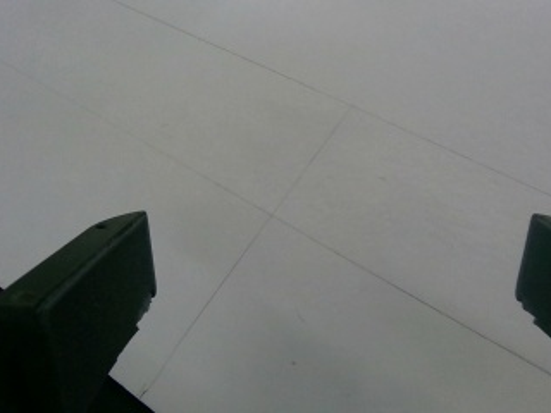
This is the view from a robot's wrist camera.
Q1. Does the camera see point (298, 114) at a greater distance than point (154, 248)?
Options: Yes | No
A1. Yes

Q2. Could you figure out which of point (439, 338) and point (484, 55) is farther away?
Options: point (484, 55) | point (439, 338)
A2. point (484, 55)

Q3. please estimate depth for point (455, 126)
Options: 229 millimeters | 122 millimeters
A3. 229 millimeters

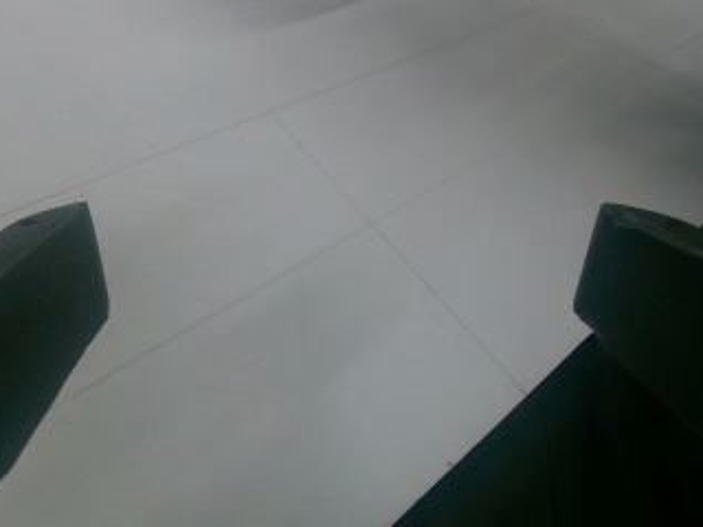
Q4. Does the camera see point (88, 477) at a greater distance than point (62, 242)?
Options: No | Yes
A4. Yes

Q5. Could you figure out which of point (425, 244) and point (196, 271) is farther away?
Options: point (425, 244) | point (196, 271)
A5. point (425, 244)

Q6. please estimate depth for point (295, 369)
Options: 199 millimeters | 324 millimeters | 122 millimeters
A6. 199 millimeters

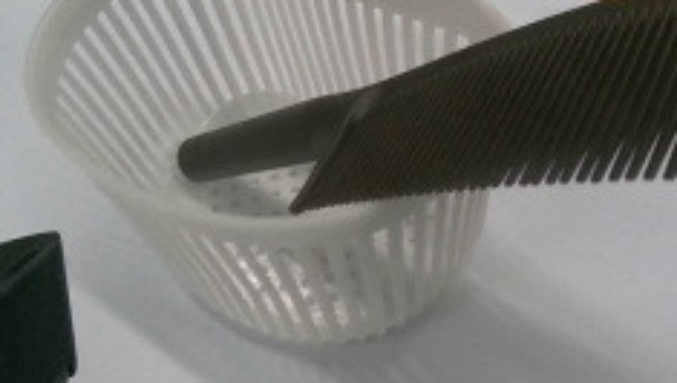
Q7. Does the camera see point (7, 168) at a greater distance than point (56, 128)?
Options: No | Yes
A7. Yes

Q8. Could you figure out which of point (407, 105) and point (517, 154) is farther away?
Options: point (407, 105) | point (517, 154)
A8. point (407, 105)

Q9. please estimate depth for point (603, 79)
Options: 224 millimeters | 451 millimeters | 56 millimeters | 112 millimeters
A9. 112 millimeters

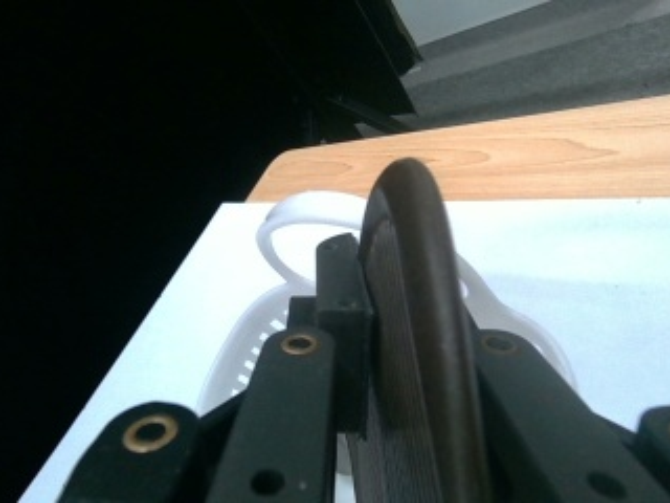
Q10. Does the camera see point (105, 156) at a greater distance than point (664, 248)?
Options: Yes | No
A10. Yes

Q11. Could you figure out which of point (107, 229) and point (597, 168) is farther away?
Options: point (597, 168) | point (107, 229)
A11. point (107, 229)

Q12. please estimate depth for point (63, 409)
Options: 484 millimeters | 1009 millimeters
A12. 1009 millimeters

